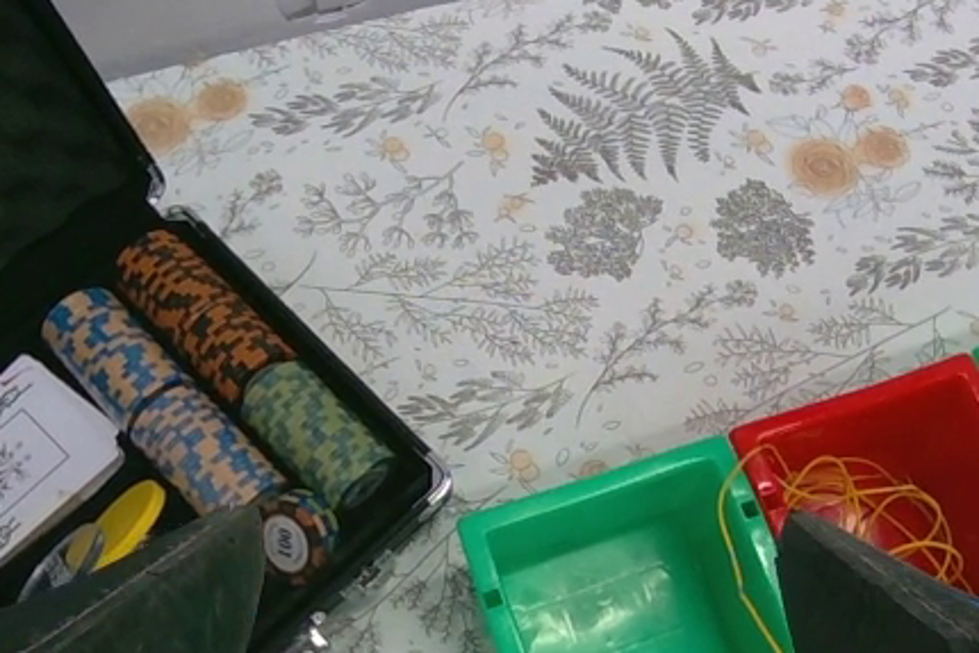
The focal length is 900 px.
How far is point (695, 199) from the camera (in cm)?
50.9
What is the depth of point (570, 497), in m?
0.362
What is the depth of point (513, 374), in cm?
46.7
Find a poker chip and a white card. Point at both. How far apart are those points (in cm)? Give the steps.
Poker chip: pixel (297, 415), depth ~ 40.4 cm
White card: pixel (33, 449), depth ~ 41.0 cm
Difference across the image ~ 12.6 cm
Depth difference = 41.0 - 40.4 = 0.6 cm
Straight-line distance = sqrt(difference across the image**2 + depth difference**2) = sqrt(12.6**2 + 0.6**2) = 12.6 cm
